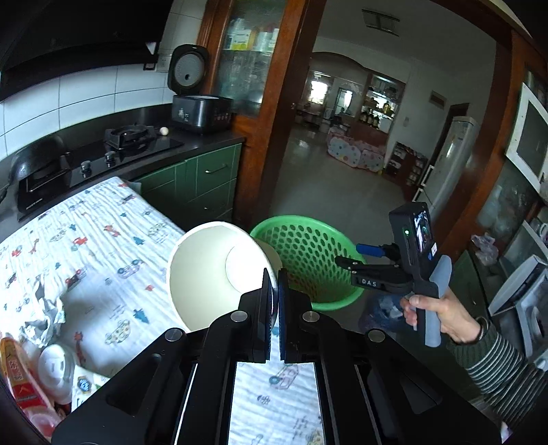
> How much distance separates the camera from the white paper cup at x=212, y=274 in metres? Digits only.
0.153
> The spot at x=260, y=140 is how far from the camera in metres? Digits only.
1.088
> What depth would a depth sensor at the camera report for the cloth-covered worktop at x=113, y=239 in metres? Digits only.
0.320
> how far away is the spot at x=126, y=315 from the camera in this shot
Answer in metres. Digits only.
0.223
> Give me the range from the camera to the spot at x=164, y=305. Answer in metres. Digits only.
0.260
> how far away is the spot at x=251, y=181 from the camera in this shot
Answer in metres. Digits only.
1.239
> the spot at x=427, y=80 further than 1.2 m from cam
yes
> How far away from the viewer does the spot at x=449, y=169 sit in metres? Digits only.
1.259
